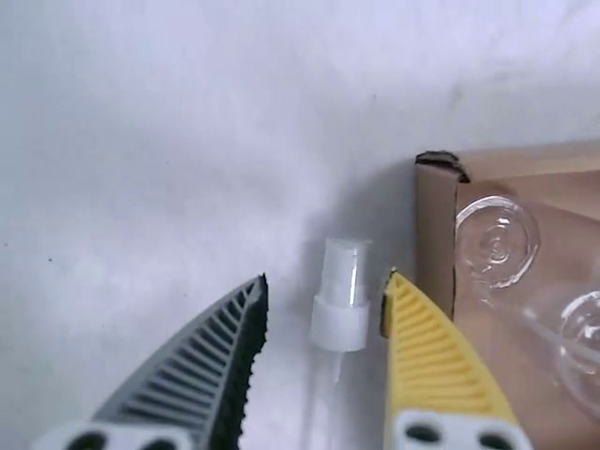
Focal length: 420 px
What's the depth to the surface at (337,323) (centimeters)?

~16.0cm.

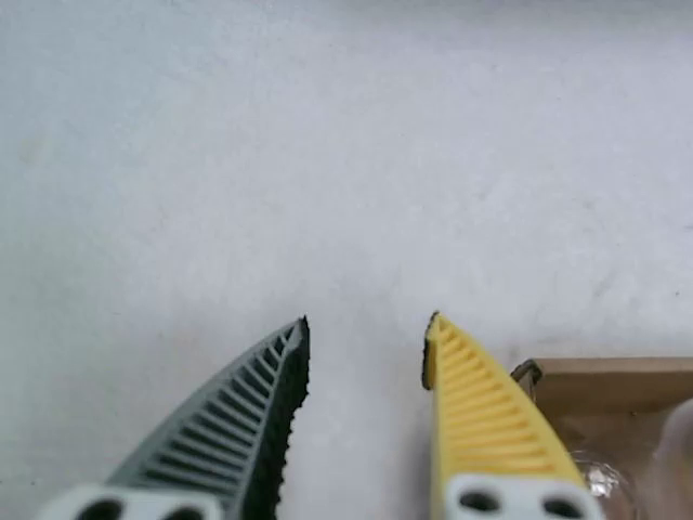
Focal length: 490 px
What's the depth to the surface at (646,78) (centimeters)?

~30.8cm.

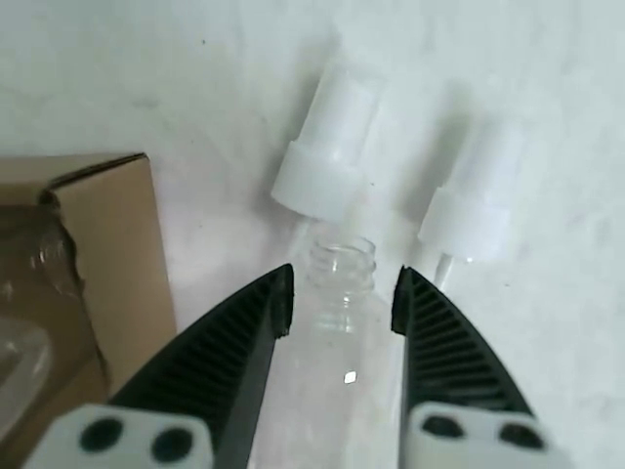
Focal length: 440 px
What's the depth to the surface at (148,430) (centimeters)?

~7.4cm.

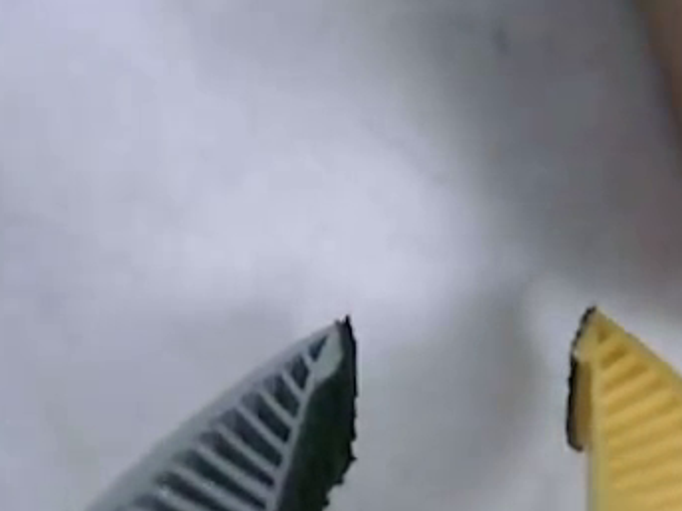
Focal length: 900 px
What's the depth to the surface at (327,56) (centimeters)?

~16.5cm.

